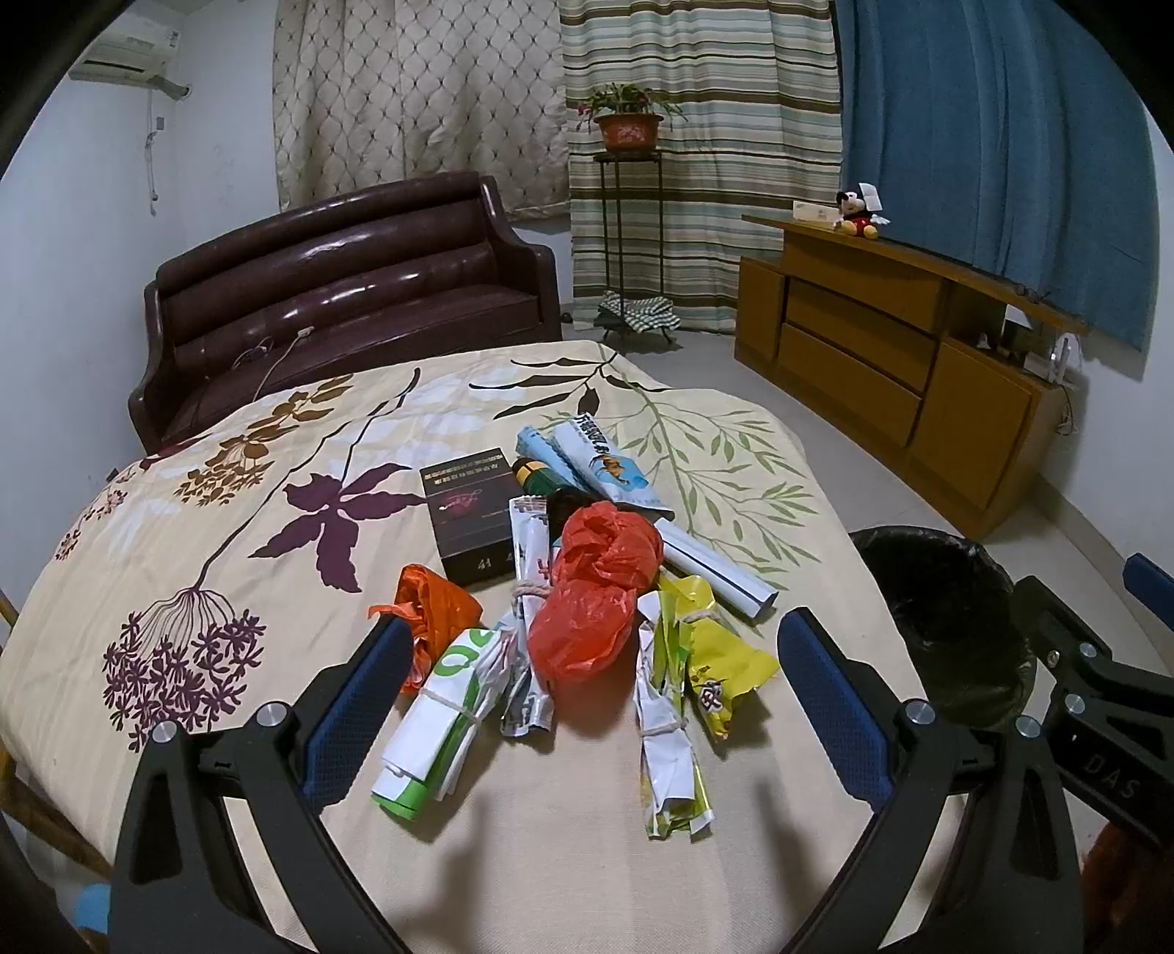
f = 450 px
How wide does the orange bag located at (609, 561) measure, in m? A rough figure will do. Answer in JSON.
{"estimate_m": 0.04}
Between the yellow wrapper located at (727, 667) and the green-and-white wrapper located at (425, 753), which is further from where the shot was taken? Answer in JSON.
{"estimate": "yellow wrapper"}
